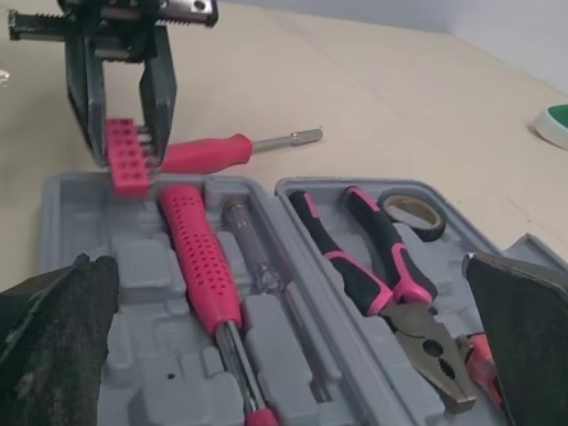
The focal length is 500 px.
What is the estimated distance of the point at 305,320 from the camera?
0.708 ft

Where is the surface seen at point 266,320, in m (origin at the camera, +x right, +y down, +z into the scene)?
(-0.007, 0.046, 0.212)

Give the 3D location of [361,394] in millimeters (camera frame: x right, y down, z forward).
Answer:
(29, 68, 187)

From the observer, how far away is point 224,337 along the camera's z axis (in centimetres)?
20.4

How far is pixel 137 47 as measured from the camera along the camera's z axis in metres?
0.266

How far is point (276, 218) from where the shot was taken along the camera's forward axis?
0.269m

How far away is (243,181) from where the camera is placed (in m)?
0.291

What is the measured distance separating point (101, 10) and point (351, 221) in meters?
0.173

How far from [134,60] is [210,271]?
12.8 centimetres

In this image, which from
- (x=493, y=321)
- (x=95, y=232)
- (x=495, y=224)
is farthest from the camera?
(x=495, y=224)

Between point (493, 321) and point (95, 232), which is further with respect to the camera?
point (95, 232)

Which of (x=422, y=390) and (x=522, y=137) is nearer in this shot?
(x=422, y=390)

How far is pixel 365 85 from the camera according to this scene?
0.590 m

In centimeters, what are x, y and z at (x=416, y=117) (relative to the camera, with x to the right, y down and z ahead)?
(13.7, -9.9, 53.1)

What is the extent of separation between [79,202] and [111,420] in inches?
5.00

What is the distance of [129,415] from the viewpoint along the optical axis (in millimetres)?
167

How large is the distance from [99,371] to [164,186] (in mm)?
193

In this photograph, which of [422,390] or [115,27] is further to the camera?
[115,27]

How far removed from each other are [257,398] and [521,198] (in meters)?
0.322

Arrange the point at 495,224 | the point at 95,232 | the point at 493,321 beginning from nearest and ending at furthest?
the point at 493,321 → the point at 95,232 → the point at 495,224

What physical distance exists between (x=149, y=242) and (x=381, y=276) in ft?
0.381

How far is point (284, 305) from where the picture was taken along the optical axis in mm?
226

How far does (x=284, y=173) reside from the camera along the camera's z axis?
362 millimetres
